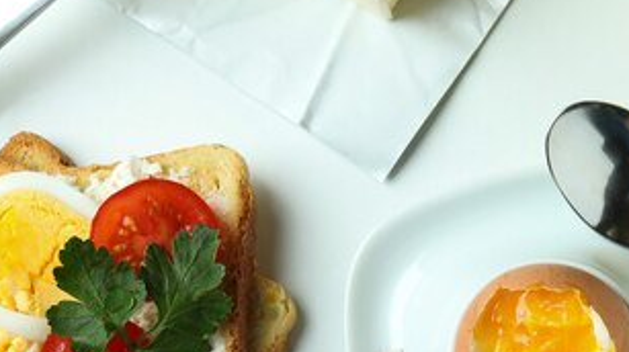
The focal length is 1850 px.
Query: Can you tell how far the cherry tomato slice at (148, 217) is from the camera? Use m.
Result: approx. 0.453 m
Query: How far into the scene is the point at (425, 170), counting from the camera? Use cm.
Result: approx. 47.2 cm
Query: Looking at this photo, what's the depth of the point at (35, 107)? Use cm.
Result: approx. 47.9 cm
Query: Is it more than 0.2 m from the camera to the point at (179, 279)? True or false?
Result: true
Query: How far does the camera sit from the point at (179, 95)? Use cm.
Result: approx. 47.7 cm
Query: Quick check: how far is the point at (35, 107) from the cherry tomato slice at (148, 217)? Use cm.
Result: approx. 5.2 cm
